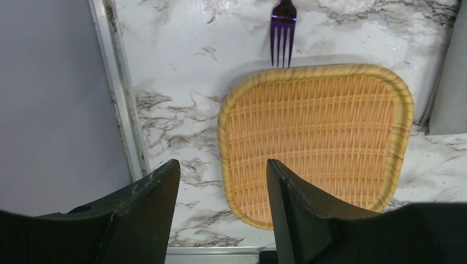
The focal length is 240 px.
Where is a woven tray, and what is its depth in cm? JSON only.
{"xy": [321, 118], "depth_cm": 25.5}
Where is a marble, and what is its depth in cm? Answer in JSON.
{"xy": [195, 41], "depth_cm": 23.5}
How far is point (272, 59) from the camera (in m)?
0.237
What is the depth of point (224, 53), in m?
0.239
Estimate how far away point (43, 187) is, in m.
0.194
